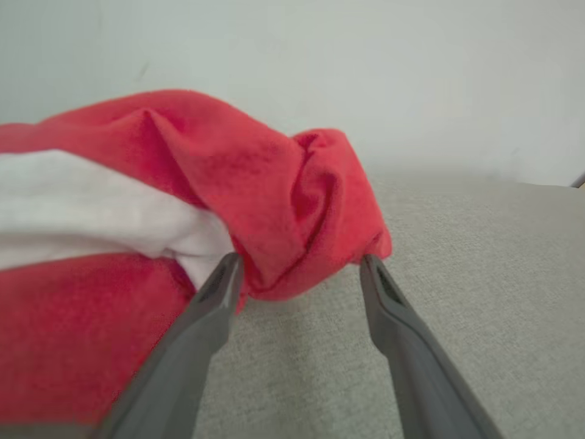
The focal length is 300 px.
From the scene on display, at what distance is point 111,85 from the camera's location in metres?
0.276

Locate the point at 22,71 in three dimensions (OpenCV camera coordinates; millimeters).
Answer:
(-222, -122, 247)

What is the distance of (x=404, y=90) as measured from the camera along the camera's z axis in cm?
37.2

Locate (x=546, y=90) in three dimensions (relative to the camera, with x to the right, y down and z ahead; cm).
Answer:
(39.3, -20.2, 44.1)

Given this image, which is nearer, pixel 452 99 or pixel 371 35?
pixel 371 35

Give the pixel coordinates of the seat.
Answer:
(525,274)

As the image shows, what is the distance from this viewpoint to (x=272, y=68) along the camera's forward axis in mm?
309

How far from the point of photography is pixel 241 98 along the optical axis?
1.051 feet

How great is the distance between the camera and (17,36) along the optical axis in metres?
0.231

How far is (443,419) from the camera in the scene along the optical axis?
5.2 cm

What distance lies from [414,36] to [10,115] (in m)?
0.403

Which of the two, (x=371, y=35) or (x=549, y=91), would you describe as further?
(x=549, y=91)

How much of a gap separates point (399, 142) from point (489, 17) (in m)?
0.170

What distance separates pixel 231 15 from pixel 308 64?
86 mm

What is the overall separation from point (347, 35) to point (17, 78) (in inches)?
11.69

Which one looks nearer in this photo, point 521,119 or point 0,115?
point 0,115

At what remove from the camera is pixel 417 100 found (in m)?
0.389

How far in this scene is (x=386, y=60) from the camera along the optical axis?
338 mm

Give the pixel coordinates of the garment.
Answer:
[282, 182]
